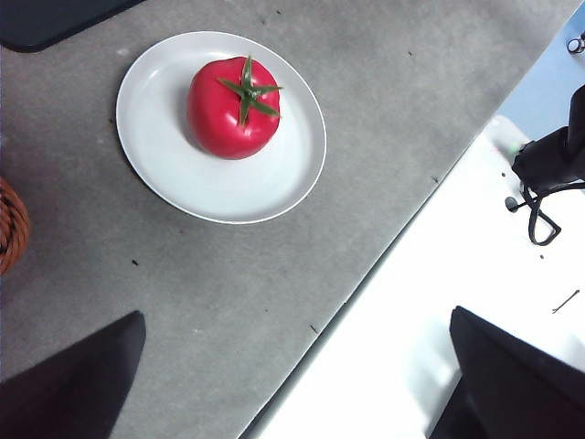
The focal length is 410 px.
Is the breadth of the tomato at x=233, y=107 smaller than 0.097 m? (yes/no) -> yes
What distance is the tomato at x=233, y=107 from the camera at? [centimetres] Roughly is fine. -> 32 cm
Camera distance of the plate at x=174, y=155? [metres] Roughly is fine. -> 0.36 m
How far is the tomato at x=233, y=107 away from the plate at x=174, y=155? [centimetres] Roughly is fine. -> 7 cm
